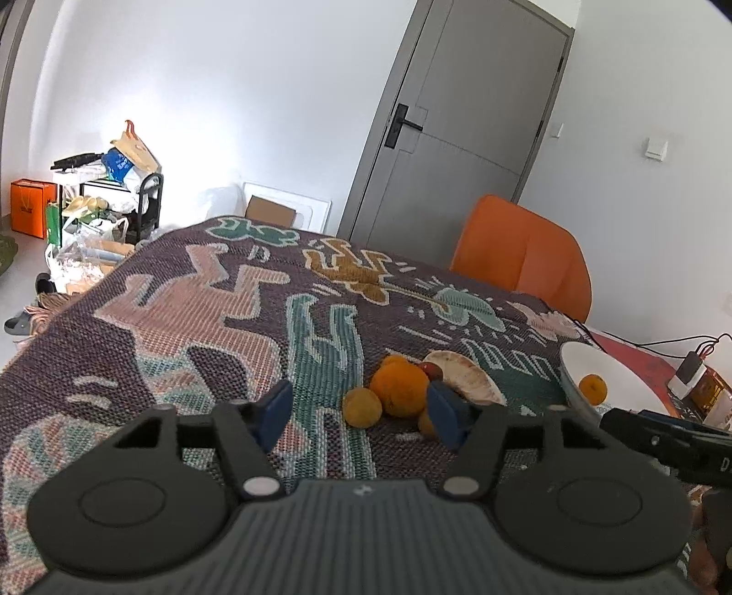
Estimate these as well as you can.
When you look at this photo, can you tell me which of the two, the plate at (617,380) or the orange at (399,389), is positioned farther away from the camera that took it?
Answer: The plate, I'd say.
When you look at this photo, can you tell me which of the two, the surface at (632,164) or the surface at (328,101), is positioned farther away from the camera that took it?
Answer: The surface at (328,101), I'd say.
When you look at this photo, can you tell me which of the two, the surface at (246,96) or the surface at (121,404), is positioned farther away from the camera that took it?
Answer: The surface at (246,96), I'd say.
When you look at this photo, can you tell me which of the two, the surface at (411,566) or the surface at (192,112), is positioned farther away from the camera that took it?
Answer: The surface at (192,112), I'd say.
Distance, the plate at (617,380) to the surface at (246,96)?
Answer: 176.8 centimeters or so.
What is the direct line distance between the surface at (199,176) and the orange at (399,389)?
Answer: Looks like 174.0 centimeters.
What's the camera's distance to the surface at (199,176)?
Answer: The depth is 154.3 centimeters.
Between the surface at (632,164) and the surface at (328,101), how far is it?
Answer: Roughly 138.1 centimeters in a straight line.
